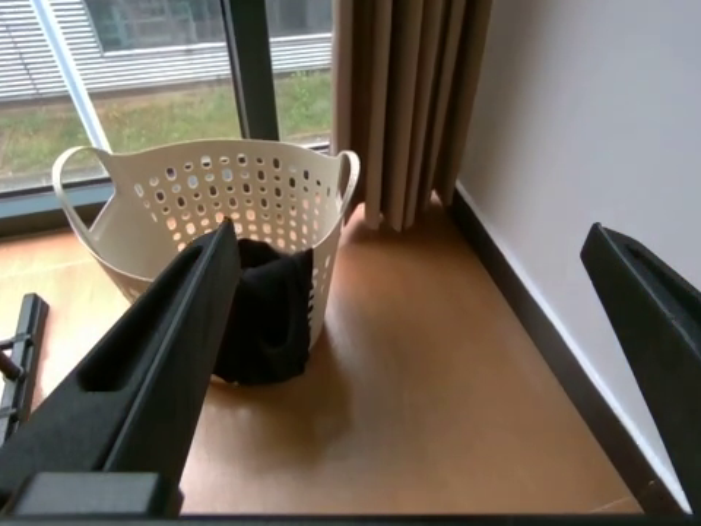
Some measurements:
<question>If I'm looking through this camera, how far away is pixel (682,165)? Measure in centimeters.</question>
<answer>60.2cm.</answer>
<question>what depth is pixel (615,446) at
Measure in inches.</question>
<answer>The depth is 30.6in.</answer>
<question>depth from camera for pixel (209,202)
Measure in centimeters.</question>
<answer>Approximately 98.2cm.</answer>
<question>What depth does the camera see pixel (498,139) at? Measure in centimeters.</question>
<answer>100.3cm, roughly.</answer>
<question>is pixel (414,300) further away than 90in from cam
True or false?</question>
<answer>False</answer>
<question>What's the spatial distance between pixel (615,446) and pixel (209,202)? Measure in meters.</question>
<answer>approx 0.881m</answer>
